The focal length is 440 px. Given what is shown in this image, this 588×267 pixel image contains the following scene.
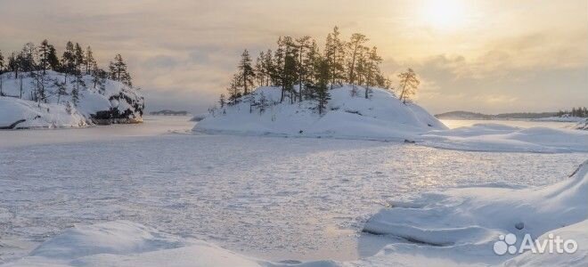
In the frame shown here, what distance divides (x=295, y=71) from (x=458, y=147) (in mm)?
40118

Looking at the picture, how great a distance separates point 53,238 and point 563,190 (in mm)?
10242

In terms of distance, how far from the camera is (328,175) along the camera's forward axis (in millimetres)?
19953

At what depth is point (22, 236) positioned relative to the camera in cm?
938

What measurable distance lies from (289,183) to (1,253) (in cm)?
1050

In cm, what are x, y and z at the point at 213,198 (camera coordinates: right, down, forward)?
(-255, 207, 1395)

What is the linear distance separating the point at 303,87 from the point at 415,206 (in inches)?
2670

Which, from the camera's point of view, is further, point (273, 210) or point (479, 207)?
point (273, 210)

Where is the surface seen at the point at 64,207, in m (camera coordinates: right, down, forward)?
(-6.36, 2.06, 12.21)

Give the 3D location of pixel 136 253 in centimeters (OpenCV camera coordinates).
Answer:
(-270, 206, 757)

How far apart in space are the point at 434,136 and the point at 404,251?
44.3m

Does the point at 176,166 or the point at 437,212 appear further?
the point at 176,166

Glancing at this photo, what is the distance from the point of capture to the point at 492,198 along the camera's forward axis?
1070 centimetres

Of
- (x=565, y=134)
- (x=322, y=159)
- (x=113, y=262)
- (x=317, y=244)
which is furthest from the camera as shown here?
(x=565, y=134)

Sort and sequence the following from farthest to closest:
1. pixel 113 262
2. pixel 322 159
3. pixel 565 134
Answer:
pixel 565 134 > pixel 322 159 > pixel 113 262

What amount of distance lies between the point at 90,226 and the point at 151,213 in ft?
10.6

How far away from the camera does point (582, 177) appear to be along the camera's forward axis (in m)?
9.16

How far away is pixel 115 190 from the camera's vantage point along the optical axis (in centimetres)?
1517

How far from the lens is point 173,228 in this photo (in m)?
10.4

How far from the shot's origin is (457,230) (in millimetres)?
9352

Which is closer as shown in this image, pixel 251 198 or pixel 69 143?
pixel 251 198

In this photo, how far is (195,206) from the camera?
12.8 metres

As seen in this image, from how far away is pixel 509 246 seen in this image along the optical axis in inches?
327
